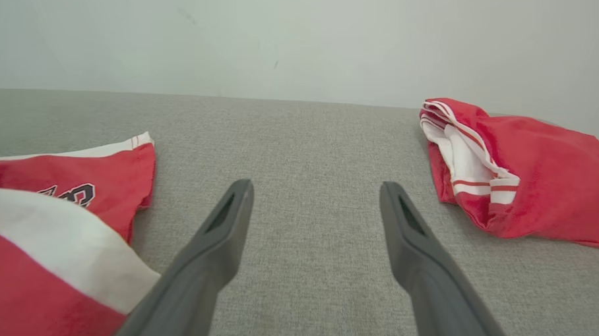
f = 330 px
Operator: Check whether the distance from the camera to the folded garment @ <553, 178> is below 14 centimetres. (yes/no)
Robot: no
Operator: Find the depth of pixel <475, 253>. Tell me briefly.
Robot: It's 21.5 centimetres away.
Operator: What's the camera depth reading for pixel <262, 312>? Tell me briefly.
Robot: About 18.4 centimetres from the camera.
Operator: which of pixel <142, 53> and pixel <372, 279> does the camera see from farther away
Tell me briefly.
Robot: Farther: pixel <142, 53>
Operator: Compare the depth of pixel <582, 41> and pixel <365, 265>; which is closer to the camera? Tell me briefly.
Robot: Pixel <365, 265>, by the look of it.
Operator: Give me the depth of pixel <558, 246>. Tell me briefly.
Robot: 22.3 centimetres, roughly.
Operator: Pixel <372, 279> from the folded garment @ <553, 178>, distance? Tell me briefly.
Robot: Roughly 16.9 centimetres in a straight line.
